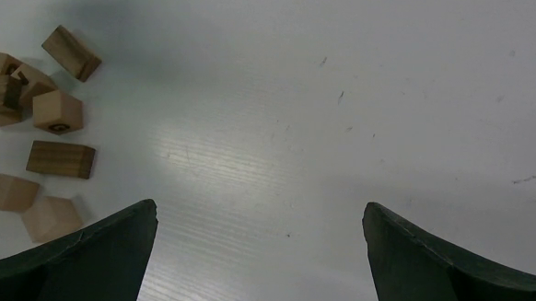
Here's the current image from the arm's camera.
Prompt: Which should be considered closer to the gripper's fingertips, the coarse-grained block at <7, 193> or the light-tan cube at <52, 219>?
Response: The light-tan cube.

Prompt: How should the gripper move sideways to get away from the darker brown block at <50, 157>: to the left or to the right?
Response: Right.

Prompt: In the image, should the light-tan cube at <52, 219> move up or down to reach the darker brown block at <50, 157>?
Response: Up.

